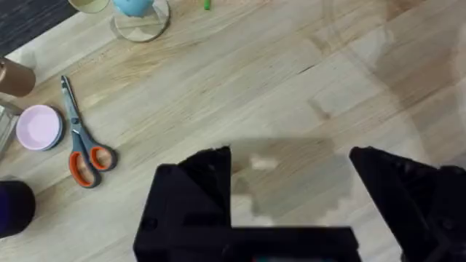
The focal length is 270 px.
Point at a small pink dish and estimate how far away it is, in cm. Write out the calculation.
Location: (40, 127)
Edges: (16, 128), (63, 128)
Span in the image = 63 - 16 = 47 px
True span: about 8.6 cm
Depth = focal length * true span / span in the image = 270 * 8.6 / 47 = 49.4 cm
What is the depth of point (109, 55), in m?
0.48
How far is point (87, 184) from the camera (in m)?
0.44
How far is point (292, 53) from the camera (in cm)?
44.4
